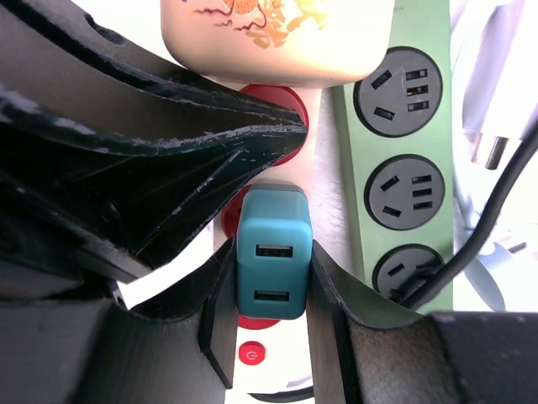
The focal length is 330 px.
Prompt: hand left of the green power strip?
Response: Yes

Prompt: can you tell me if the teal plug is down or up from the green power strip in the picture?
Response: Down

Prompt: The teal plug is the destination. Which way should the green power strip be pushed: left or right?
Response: Left

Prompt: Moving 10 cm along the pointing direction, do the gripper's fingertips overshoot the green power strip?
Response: Yes

